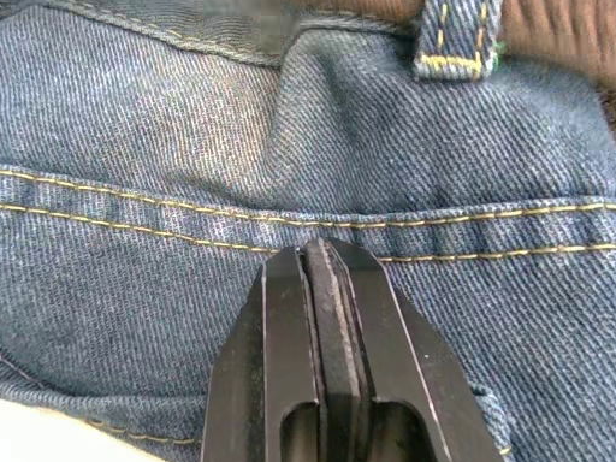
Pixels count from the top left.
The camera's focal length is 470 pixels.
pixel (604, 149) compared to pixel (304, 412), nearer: Pixel (304, 412)
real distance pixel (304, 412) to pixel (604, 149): 77 mm
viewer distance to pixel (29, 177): 97 mm
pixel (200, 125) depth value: 106 mm
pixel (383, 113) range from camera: 94 mm
